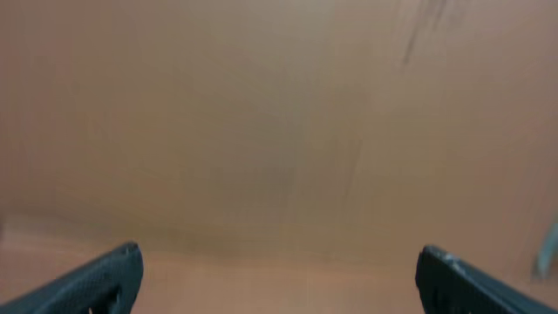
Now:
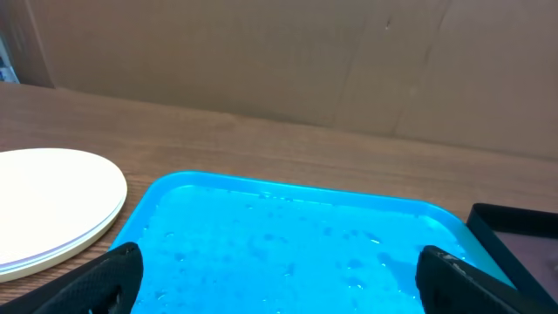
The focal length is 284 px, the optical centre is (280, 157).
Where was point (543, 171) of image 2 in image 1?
hidden
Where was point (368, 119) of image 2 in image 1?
[306, 237]
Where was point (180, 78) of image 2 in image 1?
[137, 210]
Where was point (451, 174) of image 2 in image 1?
[375, 290]
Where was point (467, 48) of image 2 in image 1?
[377, 181]
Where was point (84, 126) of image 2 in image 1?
[35, 276]
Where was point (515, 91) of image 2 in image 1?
[419, 209]
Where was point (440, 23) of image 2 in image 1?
[353, 166]
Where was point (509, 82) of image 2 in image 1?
[413, 203]
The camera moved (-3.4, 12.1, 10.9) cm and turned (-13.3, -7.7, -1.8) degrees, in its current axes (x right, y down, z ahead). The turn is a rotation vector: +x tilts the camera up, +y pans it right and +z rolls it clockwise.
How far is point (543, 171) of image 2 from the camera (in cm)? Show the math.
Same point in image 1: hidden, so can't triangulate
Depth ≈ 61.6 cm
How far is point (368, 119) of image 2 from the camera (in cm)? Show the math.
Same point in image 1: (306, 237)
Lens distortion: small
Corrected for the turn = (306, 237) rotated by (13.3, 7.7, 1.8) degrees = (342, 171)
Shift in y = 171 - 119 = 52 px
Pixels from centre = 171 - 157 = 14 px
Depth = (focal length · move down - pixels from centre · move ahead) / shift = (284 · 12.1 - 14 · 10.9) / 52 = (3436.4 - 152.6) / 52 = 3283.8 / 52 = 63.2 cm
